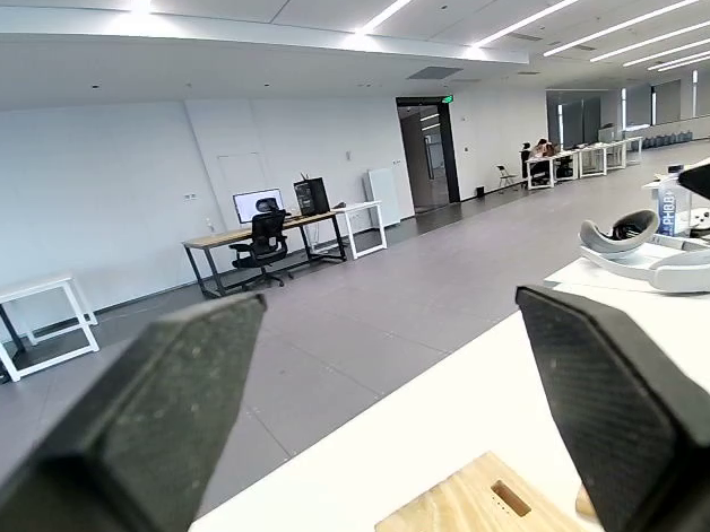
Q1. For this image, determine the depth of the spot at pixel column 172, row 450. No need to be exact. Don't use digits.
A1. Six centimetres

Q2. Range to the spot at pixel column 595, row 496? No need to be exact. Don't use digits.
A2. Six centimetres

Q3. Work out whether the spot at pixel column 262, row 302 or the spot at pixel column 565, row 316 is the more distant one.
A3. The spot at pixel column 262, row 302

